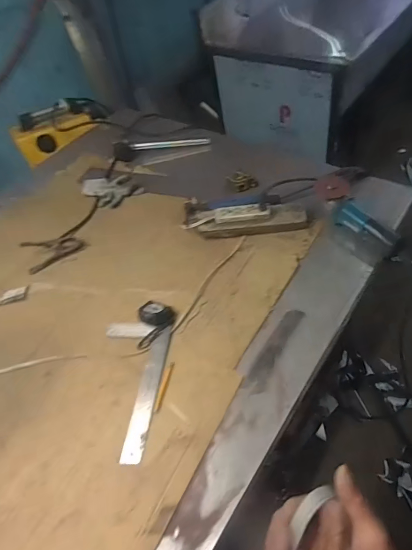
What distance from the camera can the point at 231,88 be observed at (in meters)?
1.939

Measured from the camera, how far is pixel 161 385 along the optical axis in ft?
2.505

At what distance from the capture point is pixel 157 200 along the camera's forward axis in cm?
113.3

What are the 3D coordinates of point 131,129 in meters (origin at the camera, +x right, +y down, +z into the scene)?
(-0.267, -0.543, 1.506)

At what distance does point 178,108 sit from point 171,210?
1.378 meters

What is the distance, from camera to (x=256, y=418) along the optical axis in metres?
0.679

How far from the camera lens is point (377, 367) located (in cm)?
150.5

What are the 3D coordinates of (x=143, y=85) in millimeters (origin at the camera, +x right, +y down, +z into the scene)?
(-302, -990, 2104)

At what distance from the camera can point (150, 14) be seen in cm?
207.5

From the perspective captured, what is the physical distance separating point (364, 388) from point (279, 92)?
4.736ft

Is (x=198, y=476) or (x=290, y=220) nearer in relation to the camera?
(x=198, y=476)

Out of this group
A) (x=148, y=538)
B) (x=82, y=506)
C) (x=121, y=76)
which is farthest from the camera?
(x=121, y=76)

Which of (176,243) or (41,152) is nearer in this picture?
(176,243)

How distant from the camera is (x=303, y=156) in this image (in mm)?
1900

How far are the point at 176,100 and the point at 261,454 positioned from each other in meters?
2.086

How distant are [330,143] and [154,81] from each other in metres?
1.023

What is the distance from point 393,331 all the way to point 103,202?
1.283m

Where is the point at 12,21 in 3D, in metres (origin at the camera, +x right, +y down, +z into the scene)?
(-0.727, -0.969, 1.642)

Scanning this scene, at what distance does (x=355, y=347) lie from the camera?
1.552m

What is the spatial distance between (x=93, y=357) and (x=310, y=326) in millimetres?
498

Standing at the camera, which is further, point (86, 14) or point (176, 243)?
point (86, 14)

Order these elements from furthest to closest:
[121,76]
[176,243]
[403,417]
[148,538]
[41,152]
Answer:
1. [121,76]
2. [41,152]
3. [403,417]
4. [176,243]
5. [148,538]

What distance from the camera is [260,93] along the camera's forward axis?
1.866m
